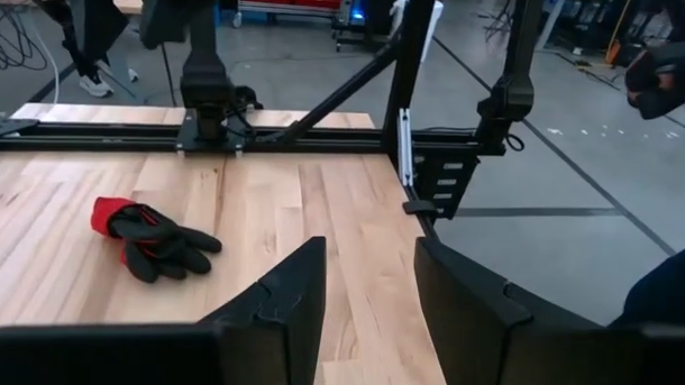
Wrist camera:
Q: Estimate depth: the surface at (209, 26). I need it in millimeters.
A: Approx. 603 mm.
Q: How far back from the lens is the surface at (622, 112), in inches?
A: Approx. 141 in.
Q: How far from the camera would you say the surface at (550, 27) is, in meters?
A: Approx. 4.78 m.
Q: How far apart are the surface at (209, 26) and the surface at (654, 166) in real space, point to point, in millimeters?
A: Approx. 3385 mm.
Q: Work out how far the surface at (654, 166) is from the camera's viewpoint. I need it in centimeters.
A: Approx. 277 cm.
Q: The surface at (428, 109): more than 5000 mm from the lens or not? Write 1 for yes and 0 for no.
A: 0
